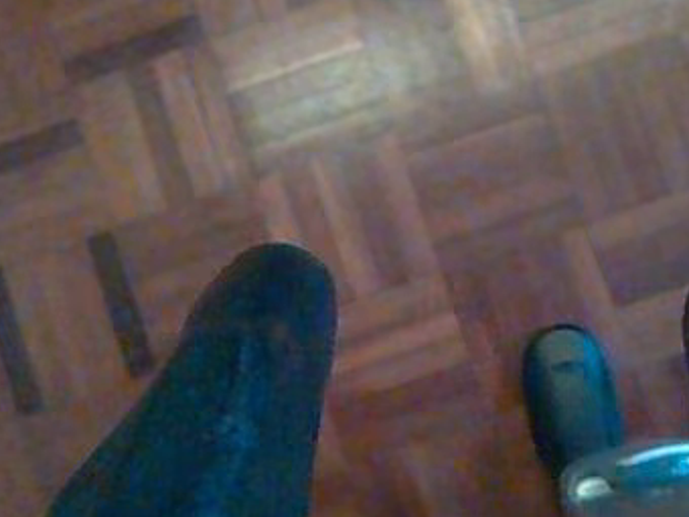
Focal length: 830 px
- Estimate the real-world distance between the point at (444, 252) and the point at (655, 183). (in mm)
- approximately 181 mm
- What is the distance between the point at (55, 309) and the point at (592, 43), measured point to point in mm?
- approximately 497 mm
- The point at (371, 226) and the point at (45, 384): distance in mm?
- approximately 303 mm
- Estimate depth: the point at (45, 384). (in mm)
- approximately 719 mm
